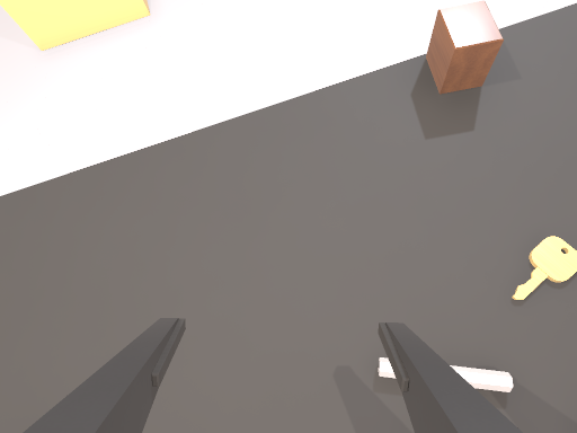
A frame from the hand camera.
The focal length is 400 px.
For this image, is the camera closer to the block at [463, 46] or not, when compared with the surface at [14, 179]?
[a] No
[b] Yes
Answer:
b
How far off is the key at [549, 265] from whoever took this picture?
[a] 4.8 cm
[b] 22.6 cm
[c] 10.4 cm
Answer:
b
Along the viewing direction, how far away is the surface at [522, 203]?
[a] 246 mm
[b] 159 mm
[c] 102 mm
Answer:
a
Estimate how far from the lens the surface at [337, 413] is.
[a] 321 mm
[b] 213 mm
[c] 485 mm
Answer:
b
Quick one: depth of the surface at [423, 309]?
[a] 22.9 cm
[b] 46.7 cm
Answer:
a
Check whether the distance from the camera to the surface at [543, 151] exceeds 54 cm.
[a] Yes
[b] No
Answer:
b
